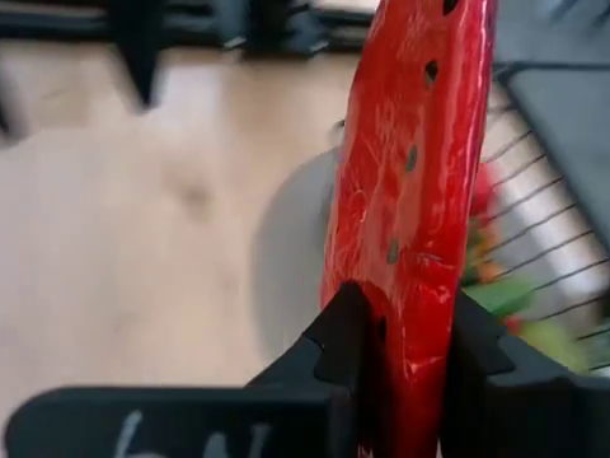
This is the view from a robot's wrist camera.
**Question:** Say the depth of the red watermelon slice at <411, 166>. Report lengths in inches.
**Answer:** 3.0

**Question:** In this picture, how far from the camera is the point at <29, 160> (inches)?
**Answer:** 14.5

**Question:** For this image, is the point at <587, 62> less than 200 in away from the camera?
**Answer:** yes

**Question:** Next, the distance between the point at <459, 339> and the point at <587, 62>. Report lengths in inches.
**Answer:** 121.6

